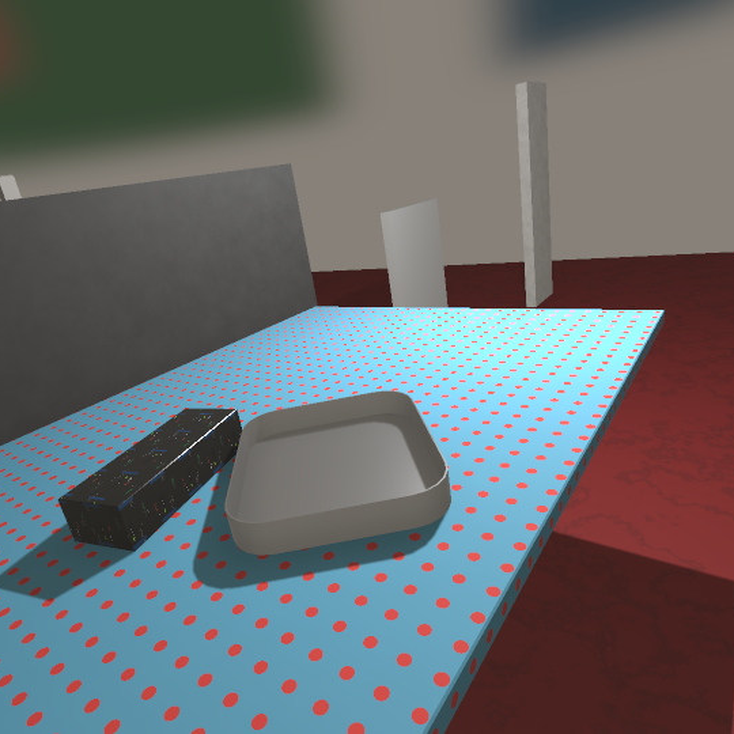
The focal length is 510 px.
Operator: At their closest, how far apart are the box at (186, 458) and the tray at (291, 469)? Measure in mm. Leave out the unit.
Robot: 17
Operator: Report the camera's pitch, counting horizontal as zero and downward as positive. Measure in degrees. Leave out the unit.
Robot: 20
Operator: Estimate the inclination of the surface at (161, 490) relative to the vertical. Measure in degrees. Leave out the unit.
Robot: 0
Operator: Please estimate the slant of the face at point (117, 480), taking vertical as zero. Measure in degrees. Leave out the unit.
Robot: 90
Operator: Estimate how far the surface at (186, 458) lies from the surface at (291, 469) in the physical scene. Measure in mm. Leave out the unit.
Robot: 146
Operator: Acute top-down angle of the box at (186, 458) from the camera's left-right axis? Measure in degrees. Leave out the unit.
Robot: 71
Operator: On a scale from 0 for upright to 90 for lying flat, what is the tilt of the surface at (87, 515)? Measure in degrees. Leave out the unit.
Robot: 0
